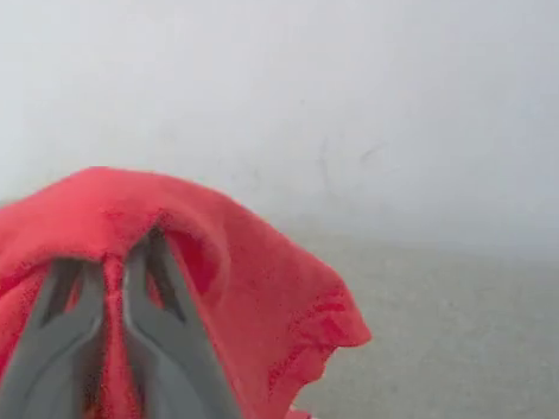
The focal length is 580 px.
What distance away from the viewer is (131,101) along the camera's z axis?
1.680 feet

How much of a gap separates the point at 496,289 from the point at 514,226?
14.8 cm

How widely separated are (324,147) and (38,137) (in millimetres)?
284

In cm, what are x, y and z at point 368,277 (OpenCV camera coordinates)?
(5.4, 4.3, 40.3)

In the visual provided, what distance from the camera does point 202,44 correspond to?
0.465m

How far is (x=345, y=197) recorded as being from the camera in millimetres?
550

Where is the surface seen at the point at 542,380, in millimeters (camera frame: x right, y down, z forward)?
(135, 89, 355)

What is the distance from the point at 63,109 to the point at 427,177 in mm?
332

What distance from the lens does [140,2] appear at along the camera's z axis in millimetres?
446

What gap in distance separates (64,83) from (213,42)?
153 millimetres

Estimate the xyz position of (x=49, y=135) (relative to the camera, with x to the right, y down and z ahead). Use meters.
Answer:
(-0.230, -0.072, 0.554)

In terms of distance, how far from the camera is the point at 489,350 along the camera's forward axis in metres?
0.367

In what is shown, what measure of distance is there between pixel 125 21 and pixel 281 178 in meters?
0.200

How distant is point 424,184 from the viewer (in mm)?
529

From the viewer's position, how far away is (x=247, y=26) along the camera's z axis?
45.0cm

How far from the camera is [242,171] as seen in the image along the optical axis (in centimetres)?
55.0

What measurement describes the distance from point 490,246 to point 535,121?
0.128 m

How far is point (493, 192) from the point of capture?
0.524m
